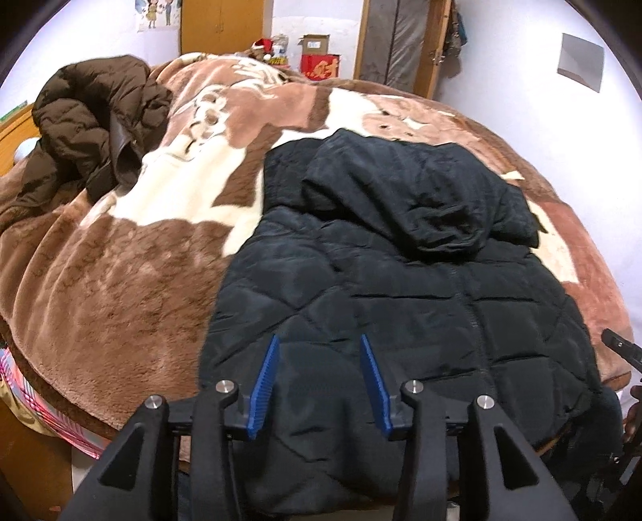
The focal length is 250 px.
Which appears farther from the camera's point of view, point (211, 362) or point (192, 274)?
point (192, 274)

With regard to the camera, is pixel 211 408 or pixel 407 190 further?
pixel 407 190

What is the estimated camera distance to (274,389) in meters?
0.143

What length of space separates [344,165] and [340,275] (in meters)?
0.167

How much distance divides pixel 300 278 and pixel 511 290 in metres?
0.262

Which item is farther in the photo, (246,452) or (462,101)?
(462,101)

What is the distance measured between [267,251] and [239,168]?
0.929 feet

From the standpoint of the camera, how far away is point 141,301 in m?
0.224

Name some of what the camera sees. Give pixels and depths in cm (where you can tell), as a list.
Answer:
- brown puffer coat (96, 116)
- black quilted jacket (401, 289): 23.9 cm

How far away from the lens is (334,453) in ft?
0.408

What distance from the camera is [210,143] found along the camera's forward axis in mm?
461

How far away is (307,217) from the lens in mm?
299

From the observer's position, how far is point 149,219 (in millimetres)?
331

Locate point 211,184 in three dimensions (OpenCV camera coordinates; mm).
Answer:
(-189, -162, 393)

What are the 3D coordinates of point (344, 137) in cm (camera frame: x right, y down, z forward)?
(4.4, -22.3, 35.3)

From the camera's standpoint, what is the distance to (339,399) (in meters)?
0.155

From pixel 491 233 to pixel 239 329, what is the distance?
0.378 meters

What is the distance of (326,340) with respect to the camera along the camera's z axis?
187 millimetres
